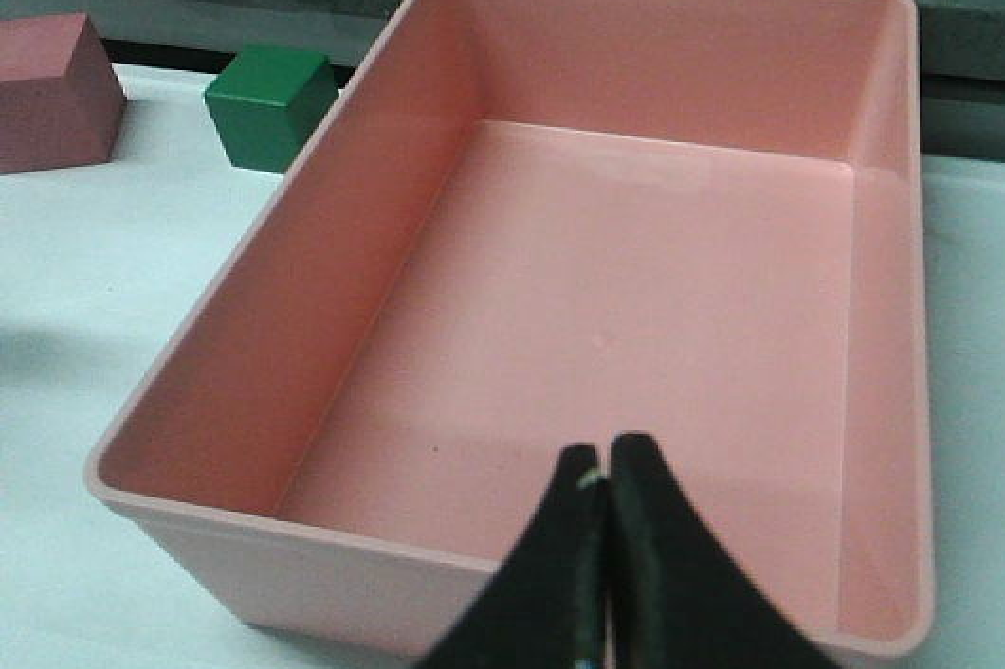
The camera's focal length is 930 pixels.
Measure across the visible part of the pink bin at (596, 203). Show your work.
Actual size ≈ 24.1 cm
Edges: (205, 294), (923, 324)
Apparent size = √((923 − 205)² + (324 − 294)²) = 719 px
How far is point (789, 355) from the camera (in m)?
0.42
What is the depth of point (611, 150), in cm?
52.4
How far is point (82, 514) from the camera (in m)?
0.37
